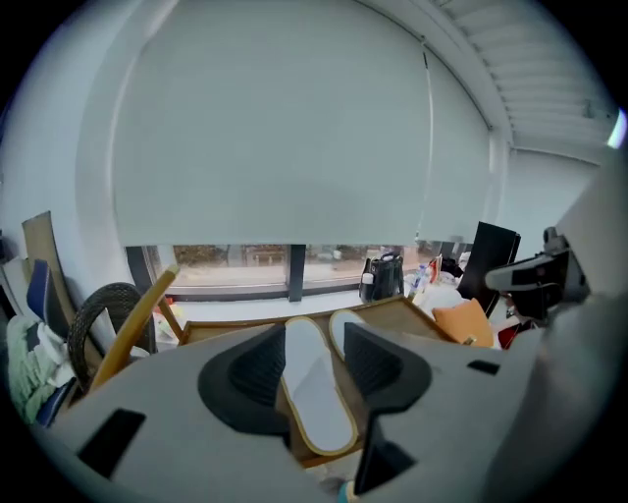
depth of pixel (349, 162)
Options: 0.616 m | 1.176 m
0.616 m

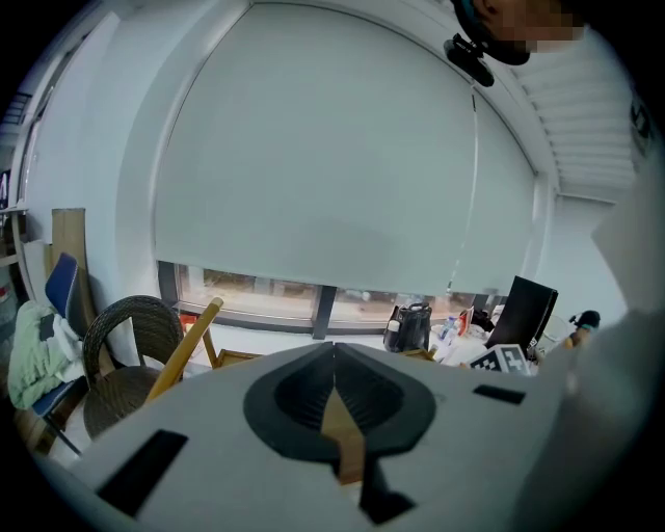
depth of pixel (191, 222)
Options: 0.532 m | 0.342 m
0.532 m

